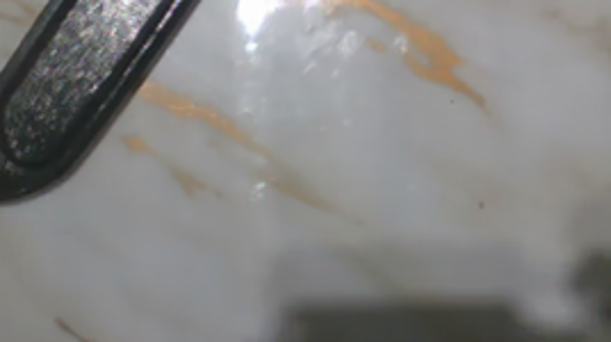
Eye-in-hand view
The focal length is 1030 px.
Input: Could you check if the point at (x=46, y=117) is closer to the camera than 7.8 inches? Return a boolean.
Output: False
Input: What's the spatial distance between the point at (x=427, y=308) and the point at (x=46, y=329) in inches? Number only.
Output: 6.3
Input: I'm wondering how far the point at (x=23, y=53) is from the point at (x=46, y=117). Answer in inches. Number only.
Output: 1.1
Input: What's the distance to the point at (x=23, y=53) from the camera position in inches? Number only.
Output: 16.0
Input: Estimate the distance between the camera and the point at (x=46, y=213). Answer in inches. Number only.
Output: 16.8
Input: From this vantage point, how far off is the point at (x=126, y=286) in inches? Number only.
Output: 16.9
